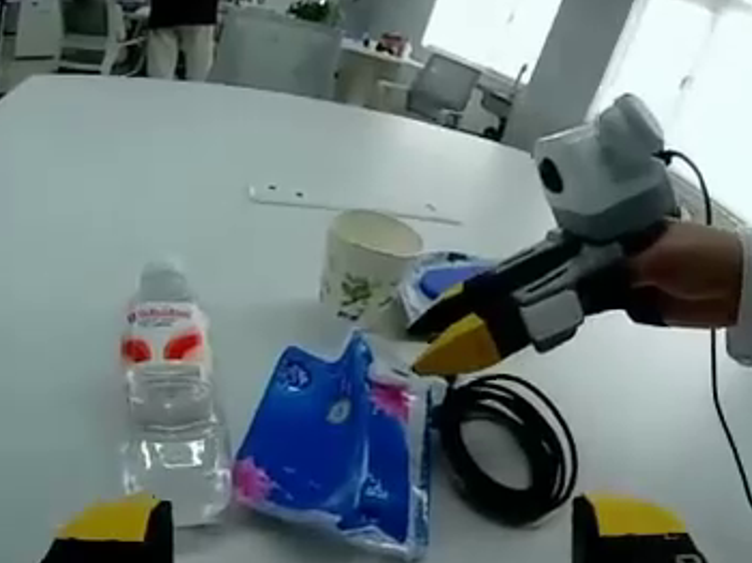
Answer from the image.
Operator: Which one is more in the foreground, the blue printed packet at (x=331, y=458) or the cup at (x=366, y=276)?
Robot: blue printed packet
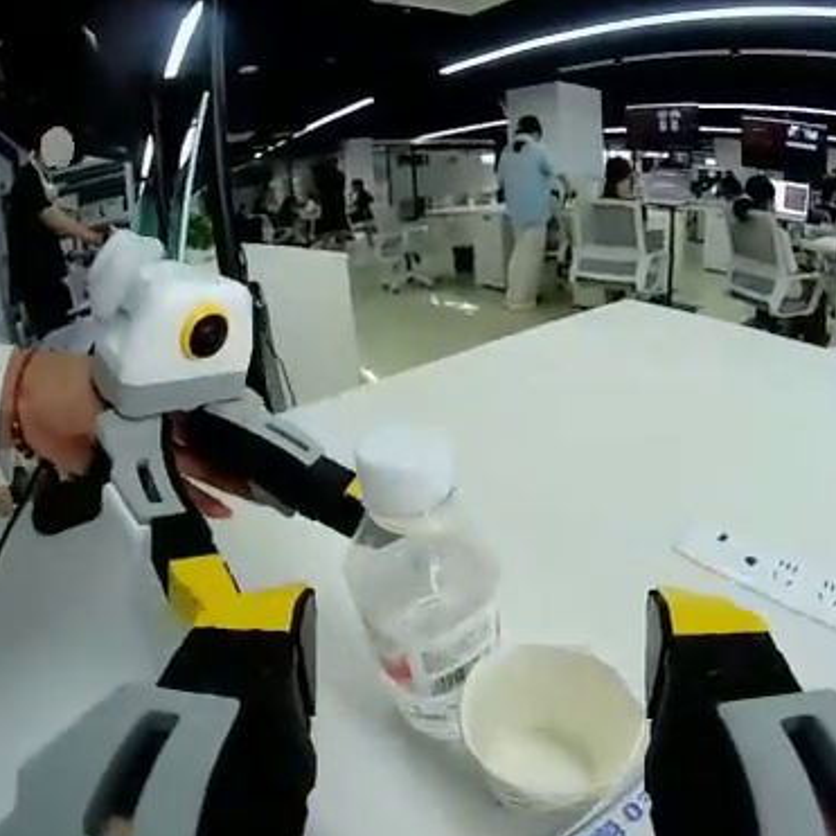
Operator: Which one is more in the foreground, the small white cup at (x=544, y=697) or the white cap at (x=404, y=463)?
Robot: white cap
